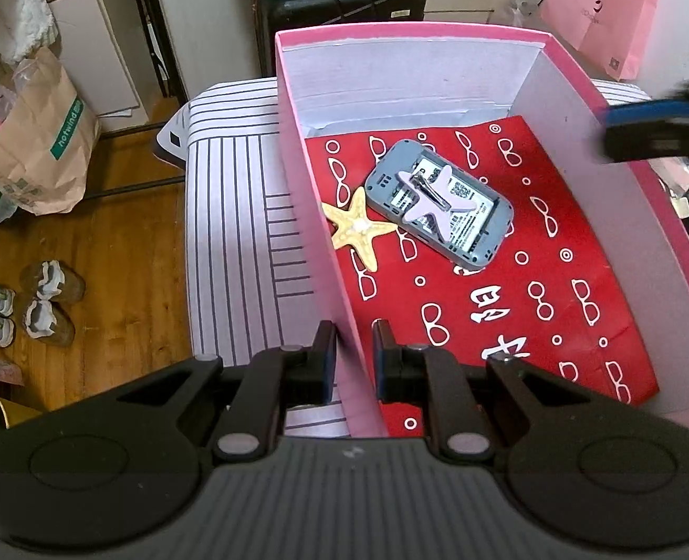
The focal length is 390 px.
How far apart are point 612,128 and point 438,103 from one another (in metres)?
0.164

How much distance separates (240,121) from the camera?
30.0 cm

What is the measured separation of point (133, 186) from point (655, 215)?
1093 mm

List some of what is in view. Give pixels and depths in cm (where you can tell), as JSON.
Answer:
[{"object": "black suitcase", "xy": [341, 9], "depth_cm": 63.8}, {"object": "pink box", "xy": [304, 167]}, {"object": "yellow starfish", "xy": [359, 227], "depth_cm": 25.4}, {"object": "lilac star-shaped hair clip", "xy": [432, 201], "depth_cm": 25.6}]

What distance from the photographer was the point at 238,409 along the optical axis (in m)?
0.073

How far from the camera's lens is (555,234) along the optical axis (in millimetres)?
256

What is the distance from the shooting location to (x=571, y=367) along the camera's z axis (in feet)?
0.728

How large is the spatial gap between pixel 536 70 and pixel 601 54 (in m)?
0.723

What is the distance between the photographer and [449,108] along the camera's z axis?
0.918 ft

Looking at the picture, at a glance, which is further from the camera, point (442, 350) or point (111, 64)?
point (111, 64)

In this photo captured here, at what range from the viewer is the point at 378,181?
26.2cm

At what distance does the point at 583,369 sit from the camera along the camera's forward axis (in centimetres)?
22.0

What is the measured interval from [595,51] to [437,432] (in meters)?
1.034

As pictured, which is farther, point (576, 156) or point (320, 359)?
point (576, 156)

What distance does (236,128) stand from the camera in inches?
11.68

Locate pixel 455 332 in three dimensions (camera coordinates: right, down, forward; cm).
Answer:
(6.9, 3.3, 23.7)

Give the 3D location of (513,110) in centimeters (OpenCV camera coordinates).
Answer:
(14.8, -14.5, 29.7)
